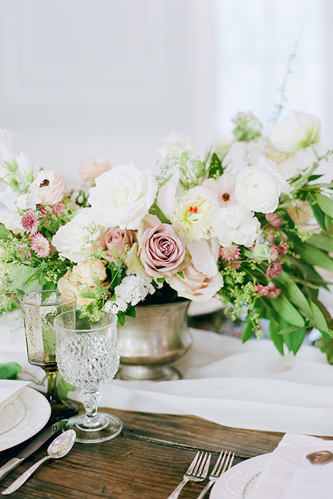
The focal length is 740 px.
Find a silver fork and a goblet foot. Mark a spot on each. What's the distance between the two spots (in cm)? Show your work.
Silver fork: at (194, 472), depth ≈ 87.0 cm
Goblet foot: at (96, 430), depth ≈ 96.4 cm
Difference in the image plane ≈ 12.8 cm
Depth difference = 96.4 - 87.0 = 9.4 cm
Total distance = sqrt(difference in the image plane^2 + depth difference^2) = sqrt(12.8^2 + 9.4^2) = 15.9 cm
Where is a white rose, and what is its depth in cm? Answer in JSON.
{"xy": [123, 196], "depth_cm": 92.1}
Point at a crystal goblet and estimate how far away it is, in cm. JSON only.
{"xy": [88, 370], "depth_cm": 93.8}
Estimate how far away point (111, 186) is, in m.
0.93
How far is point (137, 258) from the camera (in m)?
0.94
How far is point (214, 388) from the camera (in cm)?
106.9
